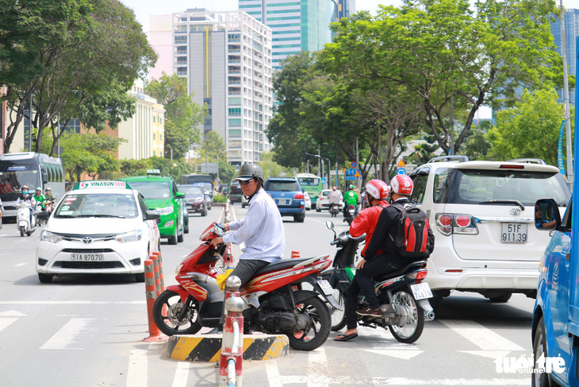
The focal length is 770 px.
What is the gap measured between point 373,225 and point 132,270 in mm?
6040

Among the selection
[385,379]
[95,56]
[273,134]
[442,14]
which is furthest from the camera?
[273,134]

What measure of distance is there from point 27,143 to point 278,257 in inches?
2566

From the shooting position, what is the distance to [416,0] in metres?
35.8

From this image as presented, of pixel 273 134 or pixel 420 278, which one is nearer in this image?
pixel 420 278

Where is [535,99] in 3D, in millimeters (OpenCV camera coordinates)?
(18804, -7146, 58594)

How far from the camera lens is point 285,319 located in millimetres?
7082

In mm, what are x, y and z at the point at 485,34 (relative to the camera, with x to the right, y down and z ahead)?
(8126, -6566, 31766)

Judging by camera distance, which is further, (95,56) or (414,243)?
(95,56)

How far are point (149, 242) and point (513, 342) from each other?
7.19m

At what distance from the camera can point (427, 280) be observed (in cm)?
866

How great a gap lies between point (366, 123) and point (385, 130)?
2.27 m

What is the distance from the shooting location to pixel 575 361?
12.8 ft

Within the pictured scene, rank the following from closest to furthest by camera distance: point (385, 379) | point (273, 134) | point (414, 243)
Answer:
point (385, 379) → point (414, 243) → point (273, 134)

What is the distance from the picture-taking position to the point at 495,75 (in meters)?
33.6

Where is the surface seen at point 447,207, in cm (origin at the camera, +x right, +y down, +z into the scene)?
(178, 16, 863)

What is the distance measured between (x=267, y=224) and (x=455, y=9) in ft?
91.5

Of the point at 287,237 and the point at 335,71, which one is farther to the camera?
the point at 335,71

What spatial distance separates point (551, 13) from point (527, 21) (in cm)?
107

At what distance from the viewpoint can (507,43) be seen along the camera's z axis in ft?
104

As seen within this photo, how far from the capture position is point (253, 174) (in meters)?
7.27

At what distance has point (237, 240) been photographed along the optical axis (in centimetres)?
706

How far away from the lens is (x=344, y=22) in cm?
3872
